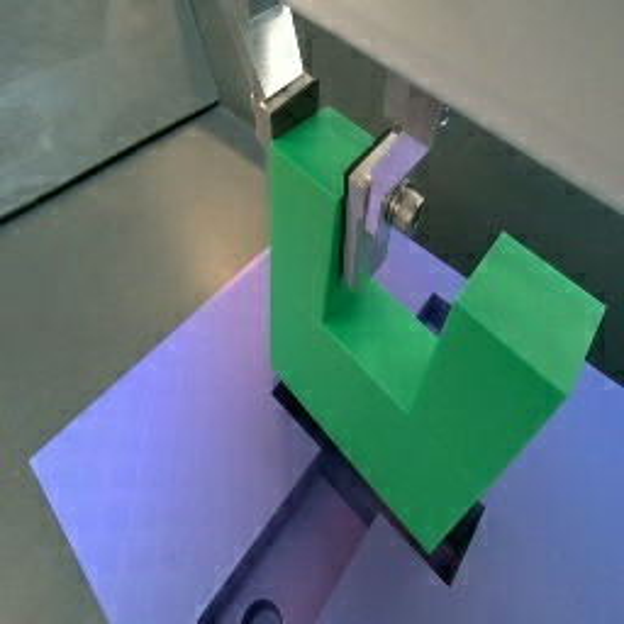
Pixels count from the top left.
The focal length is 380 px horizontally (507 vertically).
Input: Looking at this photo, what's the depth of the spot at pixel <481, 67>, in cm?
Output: 6.7 centimeters.
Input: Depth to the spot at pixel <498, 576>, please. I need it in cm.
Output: 15.6 centimeters.
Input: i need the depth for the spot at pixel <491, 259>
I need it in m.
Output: 0.106 meters.
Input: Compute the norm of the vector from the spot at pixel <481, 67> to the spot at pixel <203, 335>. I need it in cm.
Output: 17.9 centimeters.
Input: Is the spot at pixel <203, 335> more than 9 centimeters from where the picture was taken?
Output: Yes.
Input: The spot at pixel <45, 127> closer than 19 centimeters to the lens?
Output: No.
